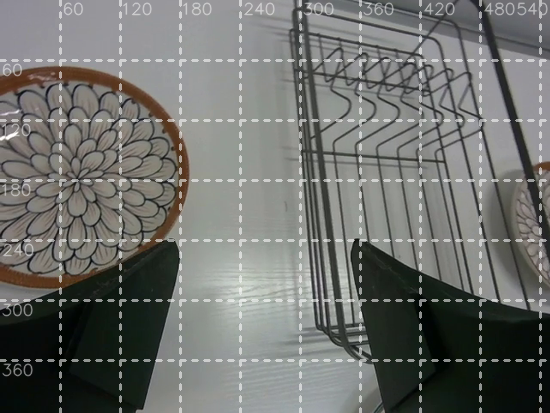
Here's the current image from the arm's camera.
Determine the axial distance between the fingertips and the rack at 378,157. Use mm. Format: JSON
{"result_mm": 246}
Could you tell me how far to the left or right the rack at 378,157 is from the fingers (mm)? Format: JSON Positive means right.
{"right_mm": 138}
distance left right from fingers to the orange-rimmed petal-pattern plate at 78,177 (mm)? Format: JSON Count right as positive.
{"right_mm": -181}
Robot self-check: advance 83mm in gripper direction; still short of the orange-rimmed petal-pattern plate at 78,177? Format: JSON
{"result": true}
